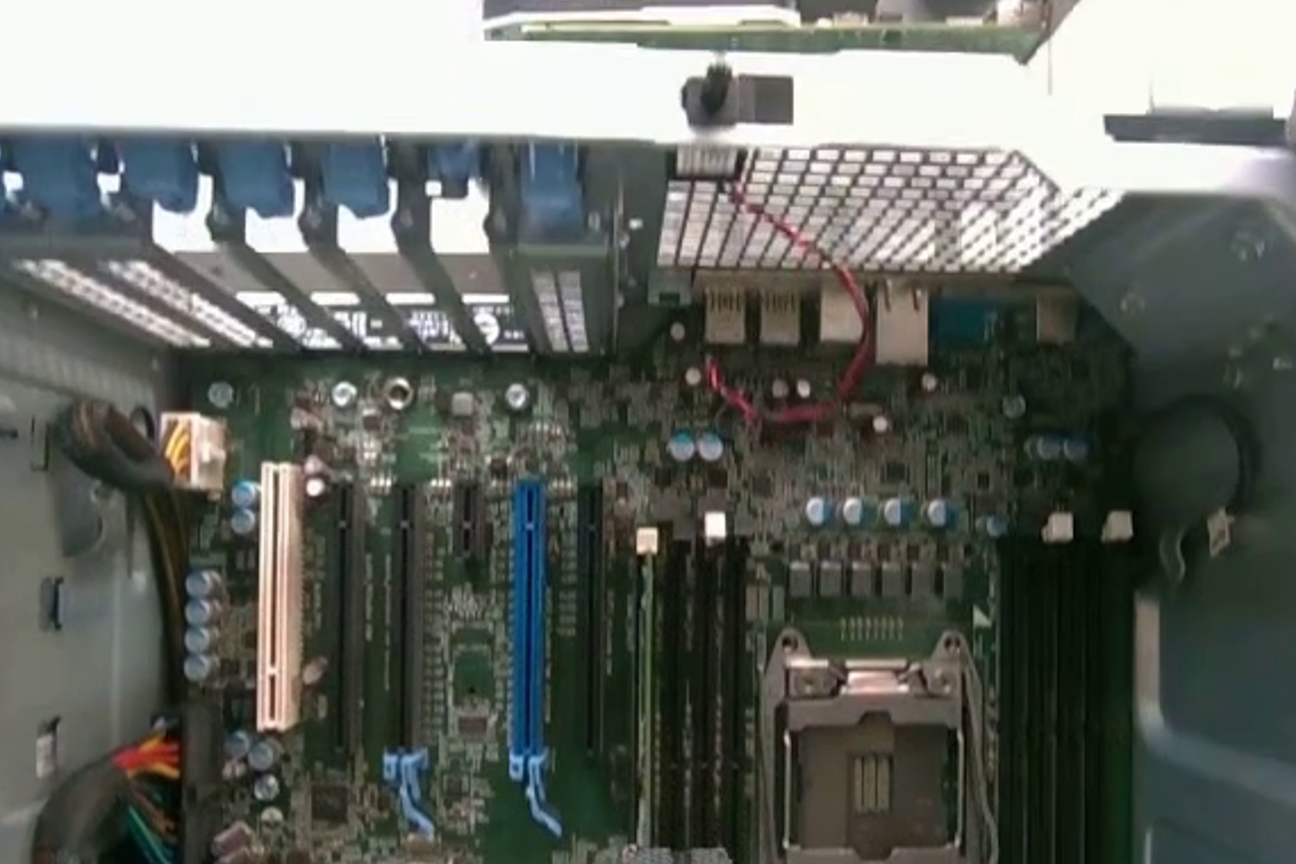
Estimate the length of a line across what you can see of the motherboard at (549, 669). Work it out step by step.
Physical size: about 30.5 cm
Endpoints: (210, 701), (1088, 619)
Size in pixels = sqrt((1088 - 210)^2 + (701 - 619)^2) = 882 px
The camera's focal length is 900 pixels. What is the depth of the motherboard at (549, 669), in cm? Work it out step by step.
Depth = focal length * physical size / size in pixels = 900 * 30.5 / 882 = 31.1 cm
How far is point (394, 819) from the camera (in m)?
0.305
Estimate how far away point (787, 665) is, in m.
0.307
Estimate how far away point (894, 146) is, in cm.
16.2
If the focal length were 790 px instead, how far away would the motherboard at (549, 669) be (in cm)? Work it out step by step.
Depth = focal length * physical size / size in pixels = 790 * 30.5 / 882 = 27.3 cm
